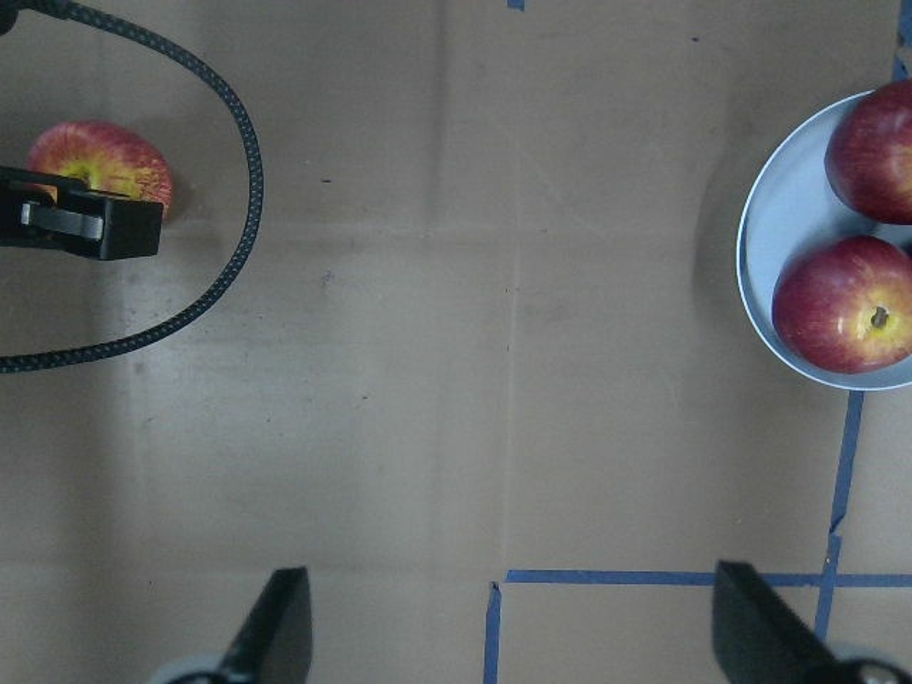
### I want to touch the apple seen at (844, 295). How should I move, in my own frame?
19.7 centimeters right / 6.5 centimeters up / 20.5 centimeters forward

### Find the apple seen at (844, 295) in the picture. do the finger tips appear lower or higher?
lower

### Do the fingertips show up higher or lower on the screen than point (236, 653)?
higher

